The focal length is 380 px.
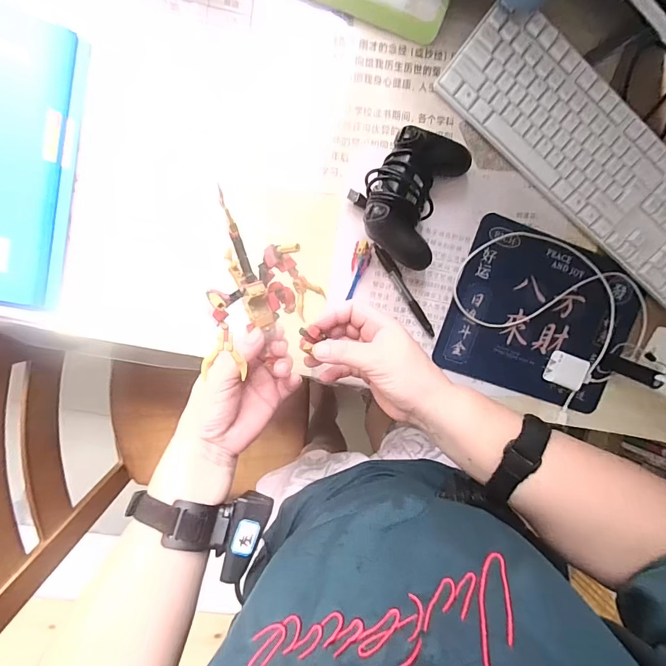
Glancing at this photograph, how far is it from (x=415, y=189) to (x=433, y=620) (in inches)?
15.26

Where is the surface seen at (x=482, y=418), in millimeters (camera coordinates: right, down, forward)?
(126, 72, 319)

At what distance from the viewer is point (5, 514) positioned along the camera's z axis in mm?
530

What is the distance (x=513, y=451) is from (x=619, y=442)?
0.682 metres

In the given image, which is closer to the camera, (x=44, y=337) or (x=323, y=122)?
(x=323, y=122)

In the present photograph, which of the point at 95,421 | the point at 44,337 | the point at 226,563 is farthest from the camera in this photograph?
the point at 95,421

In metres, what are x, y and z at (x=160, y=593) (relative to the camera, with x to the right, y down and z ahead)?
(-0.125, 0.190, 0.277)

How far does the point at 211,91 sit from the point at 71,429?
2.186ft

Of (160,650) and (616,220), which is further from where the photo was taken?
(616,220)

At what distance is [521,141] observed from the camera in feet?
1.496

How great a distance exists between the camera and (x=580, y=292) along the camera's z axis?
0.516 meters

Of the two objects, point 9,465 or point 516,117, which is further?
point 9,465

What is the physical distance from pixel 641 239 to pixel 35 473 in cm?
92.2

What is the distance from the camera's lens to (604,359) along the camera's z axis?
1.706 ft

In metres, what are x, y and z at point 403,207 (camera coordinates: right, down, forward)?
(0.078, -0.139, 0.422)

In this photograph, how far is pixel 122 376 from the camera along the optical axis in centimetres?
84.5

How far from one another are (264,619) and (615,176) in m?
0.577

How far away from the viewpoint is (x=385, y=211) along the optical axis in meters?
0.399

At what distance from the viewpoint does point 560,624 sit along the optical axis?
0.197 m

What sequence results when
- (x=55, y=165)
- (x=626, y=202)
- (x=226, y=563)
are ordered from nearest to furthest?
1. (x=226, y=563)
2. (x=55, y=165)
3. (x=626, y=202)

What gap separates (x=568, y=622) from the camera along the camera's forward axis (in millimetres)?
197

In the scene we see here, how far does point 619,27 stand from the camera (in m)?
0.452

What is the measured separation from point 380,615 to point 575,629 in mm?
103
